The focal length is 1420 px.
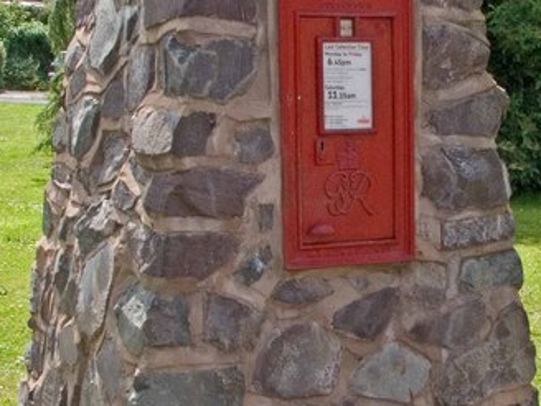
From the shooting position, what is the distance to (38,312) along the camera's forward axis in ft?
17.5

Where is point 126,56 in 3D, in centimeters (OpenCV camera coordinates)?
(-47, -48, 468)

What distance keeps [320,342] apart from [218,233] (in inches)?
19.8

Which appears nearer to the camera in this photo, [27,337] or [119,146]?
[119,146]

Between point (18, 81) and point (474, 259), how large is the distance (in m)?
38.8

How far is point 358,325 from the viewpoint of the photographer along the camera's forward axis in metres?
4.61

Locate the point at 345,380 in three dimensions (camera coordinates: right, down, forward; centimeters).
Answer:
(24, 57, 459)

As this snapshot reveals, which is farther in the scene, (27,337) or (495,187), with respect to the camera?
(27,337)

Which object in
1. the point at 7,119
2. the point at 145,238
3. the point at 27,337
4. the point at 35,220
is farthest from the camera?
the point at 7,119

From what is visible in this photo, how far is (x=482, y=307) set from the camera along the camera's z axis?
4794 millimetres

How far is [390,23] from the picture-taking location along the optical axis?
464 centimetres

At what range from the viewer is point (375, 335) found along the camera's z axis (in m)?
4.64

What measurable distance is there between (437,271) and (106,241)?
1100mm

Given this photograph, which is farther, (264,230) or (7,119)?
(7,119)

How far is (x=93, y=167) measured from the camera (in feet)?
16.1

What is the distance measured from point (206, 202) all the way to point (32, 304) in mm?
1330

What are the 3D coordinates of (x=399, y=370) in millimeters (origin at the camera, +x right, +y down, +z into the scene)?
(427, 553, 4671)

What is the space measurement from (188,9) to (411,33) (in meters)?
0.79

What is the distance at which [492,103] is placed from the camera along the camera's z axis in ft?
15.8

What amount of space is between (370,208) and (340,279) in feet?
0.83

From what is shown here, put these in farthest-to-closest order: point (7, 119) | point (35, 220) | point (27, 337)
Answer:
1. point (7, 119)
2. point (35, 220)
3. point (27, 337)

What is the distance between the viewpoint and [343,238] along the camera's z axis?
4.60 metres

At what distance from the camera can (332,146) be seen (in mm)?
4581
